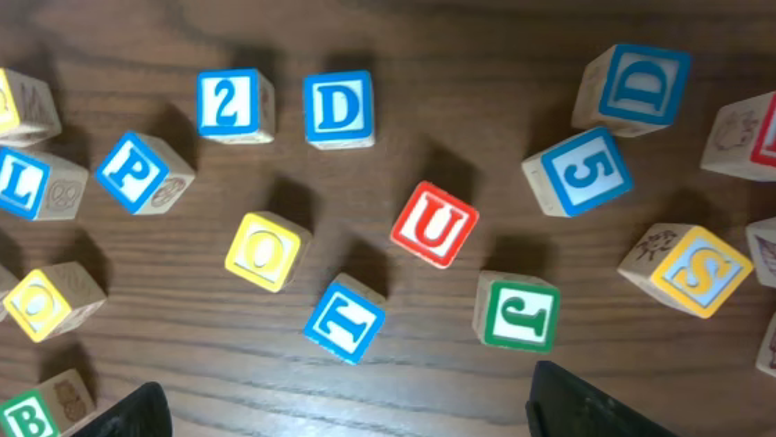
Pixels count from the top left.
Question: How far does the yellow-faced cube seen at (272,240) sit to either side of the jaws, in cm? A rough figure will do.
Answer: 3 left

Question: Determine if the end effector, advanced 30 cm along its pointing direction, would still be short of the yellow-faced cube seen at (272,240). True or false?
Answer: False.

